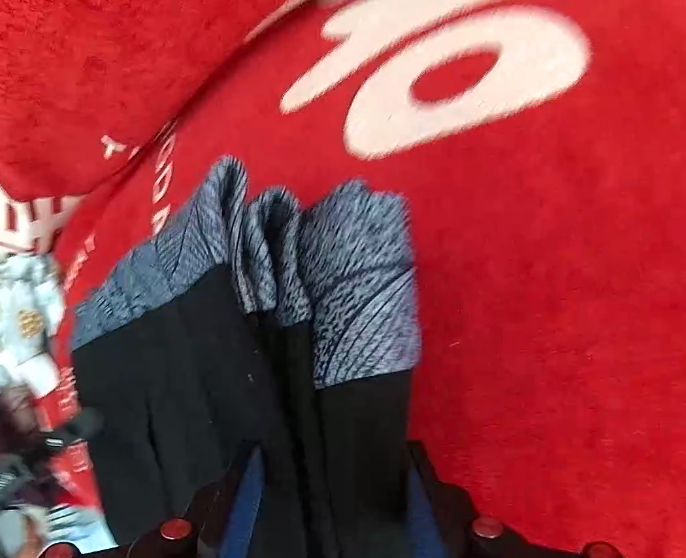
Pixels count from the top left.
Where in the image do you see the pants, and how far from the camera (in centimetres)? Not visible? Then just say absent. [272, 428], 11.4 centimetres
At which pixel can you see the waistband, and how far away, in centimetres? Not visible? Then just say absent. [338, 271], 12.1 centimetres
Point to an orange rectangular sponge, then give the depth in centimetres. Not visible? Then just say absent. absent
